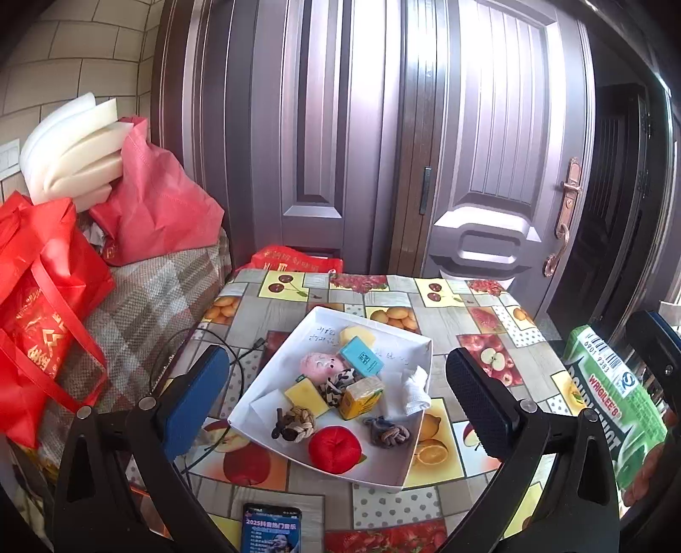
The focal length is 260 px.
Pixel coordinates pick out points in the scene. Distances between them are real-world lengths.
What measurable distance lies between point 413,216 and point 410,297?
0.254 m

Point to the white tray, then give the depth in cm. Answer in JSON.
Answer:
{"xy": [415, 424], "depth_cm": 33.6}

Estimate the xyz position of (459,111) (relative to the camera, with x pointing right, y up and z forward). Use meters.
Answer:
(0.413, 0.563, 0.685)

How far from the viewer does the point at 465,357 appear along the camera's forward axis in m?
0.093

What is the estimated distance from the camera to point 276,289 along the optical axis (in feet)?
2.122

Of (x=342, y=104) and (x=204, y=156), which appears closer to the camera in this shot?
(x=204, y=156)

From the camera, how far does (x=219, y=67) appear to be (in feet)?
1.668

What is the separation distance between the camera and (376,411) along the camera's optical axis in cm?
37.6

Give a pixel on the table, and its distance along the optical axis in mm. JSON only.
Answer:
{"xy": [460, 319], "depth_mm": 598}

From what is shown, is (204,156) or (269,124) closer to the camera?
(204,156)

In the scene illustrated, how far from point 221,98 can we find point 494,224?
1029mm

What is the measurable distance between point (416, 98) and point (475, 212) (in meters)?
0.480

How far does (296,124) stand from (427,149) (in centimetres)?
42.9

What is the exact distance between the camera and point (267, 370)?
40.1cm

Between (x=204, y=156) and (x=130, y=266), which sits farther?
(x=204, y=156)

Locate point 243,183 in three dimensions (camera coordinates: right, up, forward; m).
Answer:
(-0.317, 0.321, 0.807)

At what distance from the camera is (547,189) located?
75.4 centimetres

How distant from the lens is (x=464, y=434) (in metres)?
0.337

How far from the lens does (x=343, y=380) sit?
0.370m
